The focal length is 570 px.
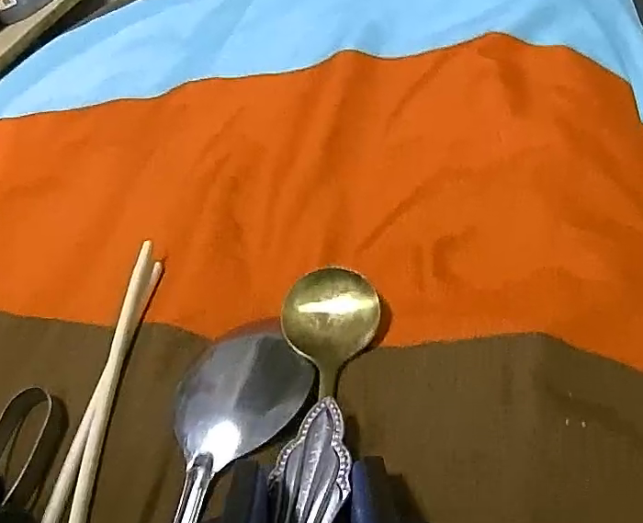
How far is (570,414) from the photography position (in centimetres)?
12.4

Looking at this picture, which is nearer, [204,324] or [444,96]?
[204,324]

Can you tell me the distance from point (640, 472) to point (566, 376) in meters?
0.03

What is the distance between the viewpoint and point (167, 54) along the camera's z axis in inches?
12.98

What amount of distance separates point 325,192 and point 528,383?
0.10m

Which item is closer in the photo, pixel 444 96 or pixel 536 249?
pixel 536 249

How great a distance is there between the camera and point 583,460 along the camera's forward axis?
0.12m

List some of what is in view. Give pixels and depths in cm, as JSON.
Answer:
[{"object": "silver spoon", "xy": [235, 404], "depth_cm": 14.3}, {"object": "gold spoon", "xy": [330, 308], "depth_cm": 15.3}, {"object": "ornate metal handle", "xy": [310, 478], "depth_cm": 11.9}]

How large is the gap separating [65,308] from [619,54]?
275 millimetres

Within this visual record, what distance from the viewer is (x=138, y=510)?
131mm

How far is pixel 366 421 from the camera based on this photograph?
13.6cm

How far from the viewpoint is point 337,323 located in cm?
15.2

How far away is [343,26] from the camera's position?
0.28 m

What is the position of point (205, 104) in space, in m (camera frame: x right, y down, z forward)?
(-0.057, -0.079, 0.270)

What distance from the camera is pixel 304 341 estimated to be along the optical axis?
153mm

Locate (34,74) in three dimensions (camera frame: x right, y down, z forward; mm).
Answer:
(-222, -154, 388)

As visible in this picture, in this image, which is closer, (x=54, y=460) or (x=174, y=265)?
(x=54, y=460)

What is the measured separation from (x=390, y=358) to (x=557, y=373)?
0.04 m
